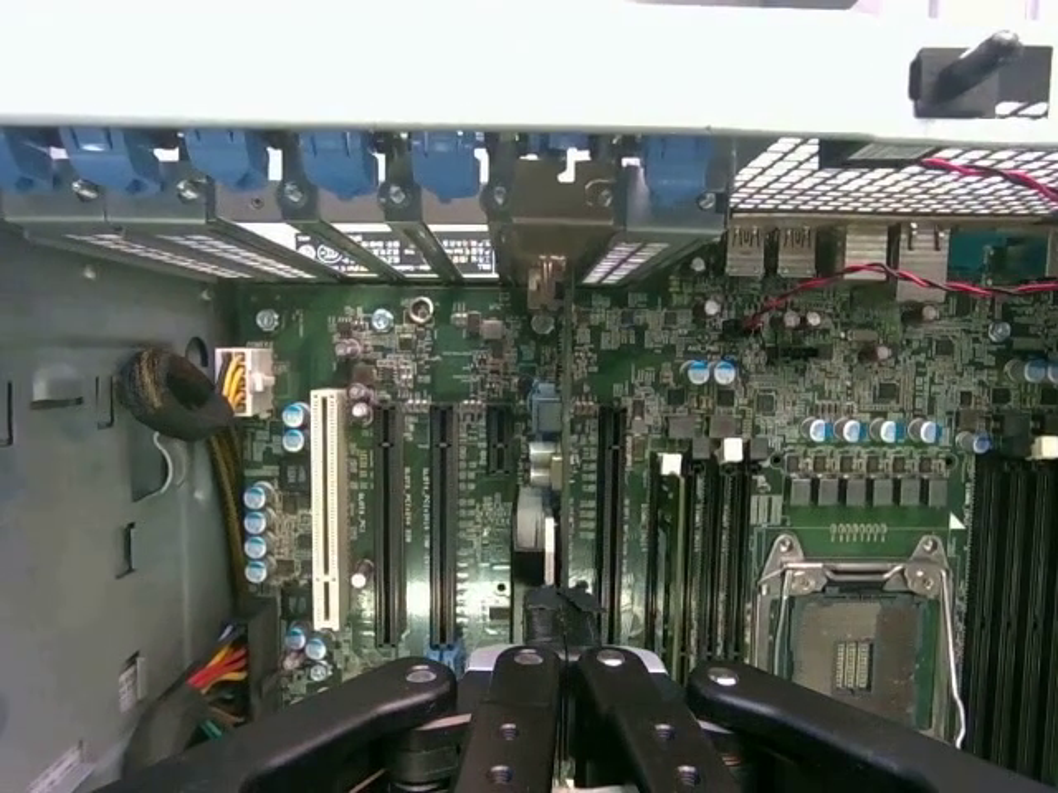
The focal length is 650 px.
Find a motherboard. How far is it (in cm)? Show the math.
Pixel: (744, 458)
Edge pixels: (244, 458), (979, 505)
Size in pixels = √((979 − 244)² + (505 − 458)²) = 737 px
Physical size ≈ 27.7 cm
Distance = focal length × physical size / size in pixels = 650 × 27.7 / 737 = 24.4 cm
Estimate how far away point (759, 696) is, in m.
0.095
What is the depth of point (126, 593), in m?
0.183
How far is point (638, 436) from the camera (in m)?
0.241
